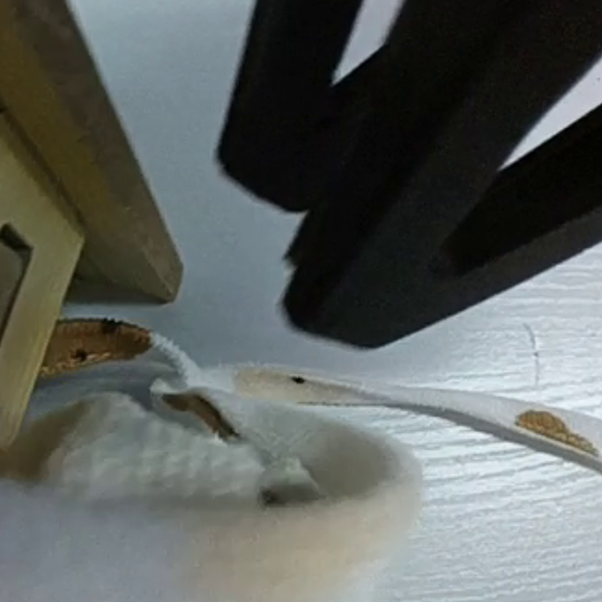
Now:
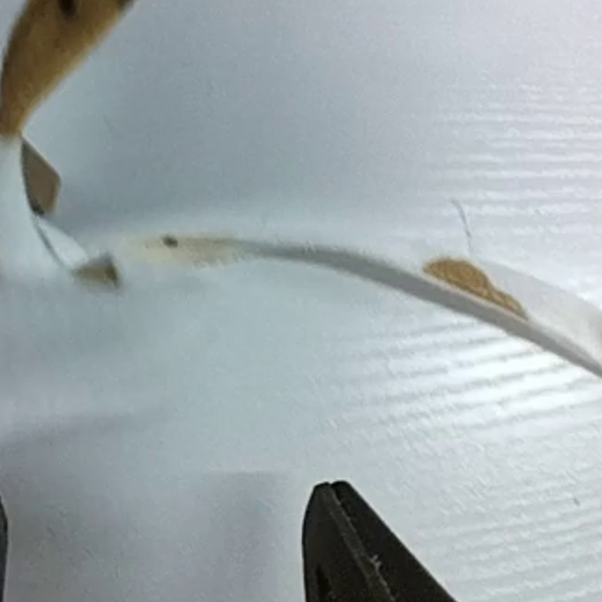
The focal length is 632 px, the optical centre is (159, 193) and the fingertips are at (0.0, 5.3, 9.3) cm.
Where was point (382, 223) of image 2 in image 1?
[468, 355]
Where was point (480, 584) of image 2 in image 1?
out of view
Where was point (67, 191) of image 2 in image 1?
[188, 279]
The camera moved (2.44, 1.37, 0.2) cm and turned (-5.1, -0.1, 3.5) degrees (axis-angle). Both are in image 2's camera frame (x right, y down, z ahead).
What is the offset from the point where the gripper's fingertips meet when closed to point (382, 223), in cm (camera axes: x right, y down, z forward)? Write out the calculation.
Match in image 1: (468, 355)
Lens distortion: too large to triangulate
Estimated depth ≈ 13.7 cm
Right of the camera ≈ 5.0 cm
Down from the camera ≈ 0.7 cm
From the fingertips = (right, down, depth) − fingertips = (5.0, 0.7, 13.7) − (0.0, 5.3, 9.3) = (5.0, -4.6, 4.4) cm
If I closed now, would that point be between the fingertips? no
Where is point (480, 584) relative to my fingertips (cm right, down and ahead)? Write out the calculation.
Match in image 1: out of view, so can't triangulate
Estimated depth ≈ 10.6 cm
Right of the camera ≈ 6.9 cm
Down from the camera ≈ 8.4 cm
From the fingertips = (right, down, depth) − fingertips = (6.9, 8.4, 10.6) − (0.0, 5.3, 9.3) = (6.9, 3.1, 1.3) cm
If I closed now, would that point be between the fingertips? no
